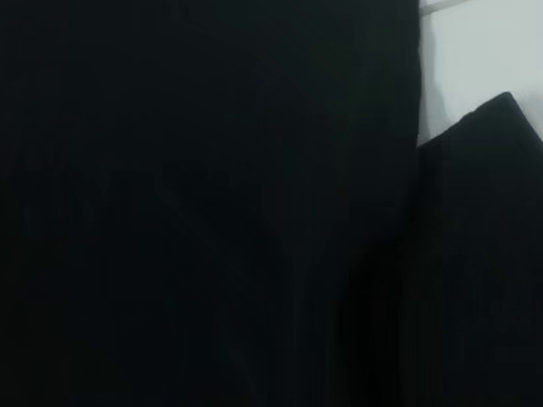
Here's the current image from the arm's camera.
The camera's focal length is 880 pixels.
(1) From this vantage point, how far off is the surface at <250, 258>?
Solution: 28.0 centimeters
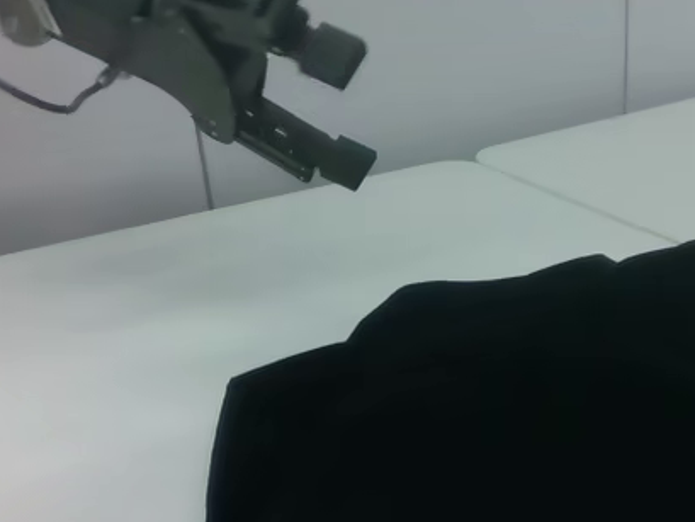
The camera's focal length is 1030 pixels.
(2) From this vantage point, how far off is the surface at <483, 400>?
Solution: 45.2 centimeters
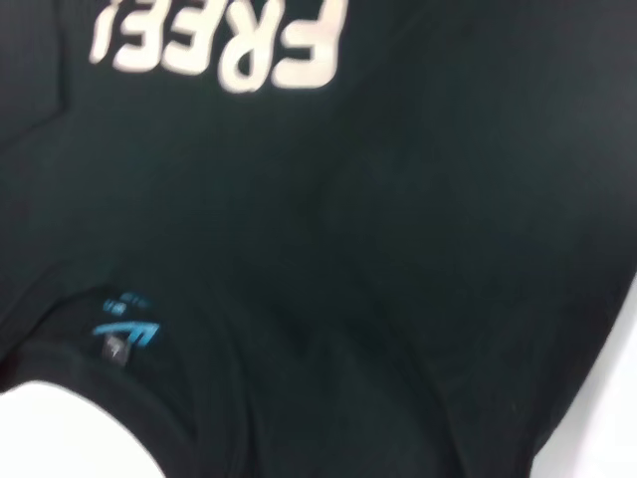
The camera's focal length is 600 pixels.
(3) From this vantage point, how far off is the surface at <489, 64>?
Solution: 24.4 centimeters
